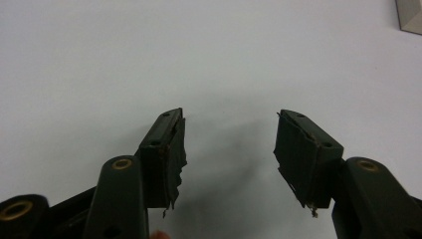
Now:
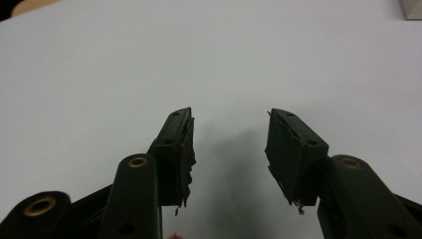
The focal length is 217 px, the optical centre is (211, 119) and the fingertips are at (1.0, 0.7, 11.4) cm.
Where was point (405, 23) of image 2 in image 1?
[400, 33]
